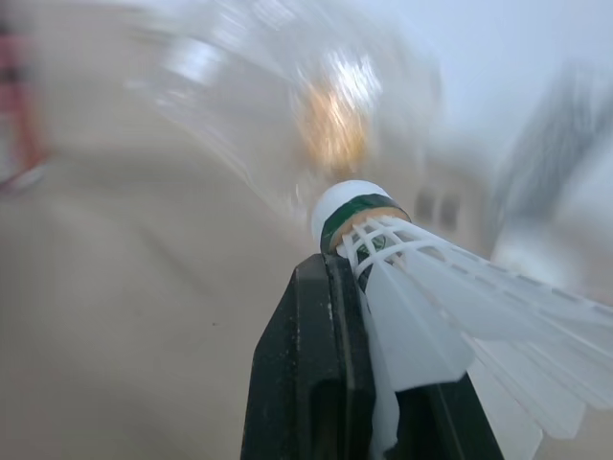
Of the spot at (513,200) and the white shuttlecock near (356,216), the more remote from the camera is the spot at (513,200).
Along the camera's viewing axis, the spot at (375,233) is 84 mm out.
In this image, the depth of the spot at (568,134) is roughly 351 mm.
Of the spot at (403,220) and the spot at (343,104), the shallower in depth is the spot at (403,220).
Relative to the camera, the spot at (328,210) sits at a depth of 103 mm.
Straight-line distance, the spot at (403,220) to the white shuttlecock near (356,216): 12 mm.
